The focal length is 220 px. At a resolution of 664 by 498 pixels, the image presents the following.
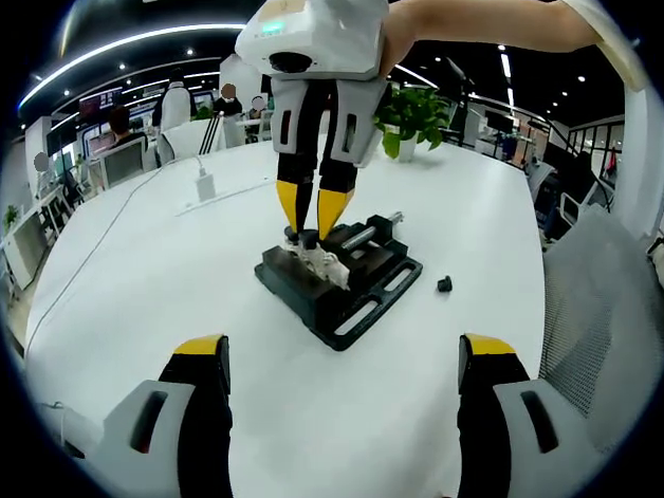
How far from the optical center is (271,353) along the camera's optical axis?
0.548 feet

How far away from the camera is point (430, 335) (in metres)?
0.184

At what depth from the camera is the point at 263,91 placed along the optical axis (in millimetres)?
3085

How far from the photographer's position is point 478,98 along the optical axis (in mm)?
3909

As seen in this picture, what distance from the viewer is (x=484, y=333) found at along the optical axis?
0.587 ft

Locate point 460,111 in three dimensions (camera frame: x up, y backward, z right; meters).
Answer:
(1.218, -1.472, 1.131)

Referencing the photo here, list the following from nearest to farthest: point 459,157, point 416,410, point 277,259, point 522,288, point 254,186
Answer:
point 416,410 < point 277,259 < point 522,288 < point 254,186 < point 459,157

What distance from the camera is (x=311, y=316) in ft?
0.579

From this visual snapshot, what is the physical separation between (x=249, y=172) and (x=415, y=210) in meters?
0.446

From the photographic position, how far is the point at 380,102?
0.121 meters

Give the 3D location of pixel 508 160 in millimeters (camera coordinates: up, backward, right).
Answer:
(2040, -3693, 4056)

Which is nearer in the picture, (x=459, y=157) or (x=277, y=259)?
(x=277, y=259)

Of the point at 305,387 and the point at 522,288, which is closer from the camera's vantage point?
the point at 305,387

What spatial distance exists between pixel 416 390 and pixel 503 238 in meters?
0.352

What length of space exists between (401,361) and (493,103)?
21.866 feet

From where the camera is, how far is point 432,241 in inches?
12.37

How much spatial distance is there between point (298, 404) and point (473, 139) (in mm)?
5970

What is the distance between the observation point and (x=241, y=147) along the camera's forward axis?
0.920 meters

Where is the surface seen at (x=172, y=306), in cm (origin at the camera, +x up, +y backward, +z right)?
(-6.3, -19.3, -17.3)

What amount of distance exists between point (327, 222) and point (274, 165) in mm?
535

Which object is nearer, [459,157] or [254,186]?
[254,186]

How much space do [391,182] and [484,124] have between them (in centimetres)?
557.2

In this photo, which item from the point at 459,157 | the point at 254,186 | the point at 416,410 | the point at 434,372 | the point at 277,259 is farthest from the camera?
the point at 459,157
